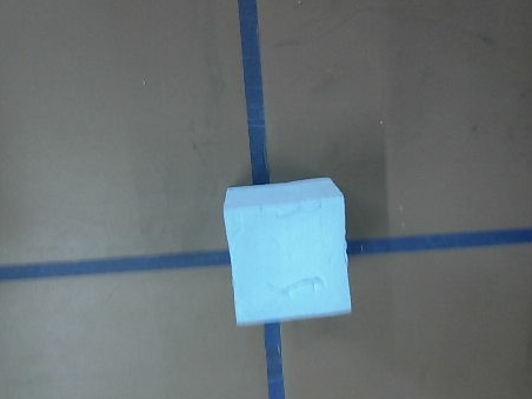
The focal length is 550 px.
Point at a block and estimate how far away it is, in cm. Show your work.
Position in the image: (284, 227)
Edge pixels: (281, 184), (295, 318)
Apparent size = √((295 - 281)² + (318 - 184)²) = 135 px
Actual size ≈ 7.2 cm
Depth = focal length · actual size / apparent size = 550 · 7.2 / 135 = 29.3 cm
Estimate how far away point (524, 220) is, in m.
0.328
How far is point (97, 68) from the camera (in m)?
0.302
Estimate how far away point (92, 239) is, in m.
0.329
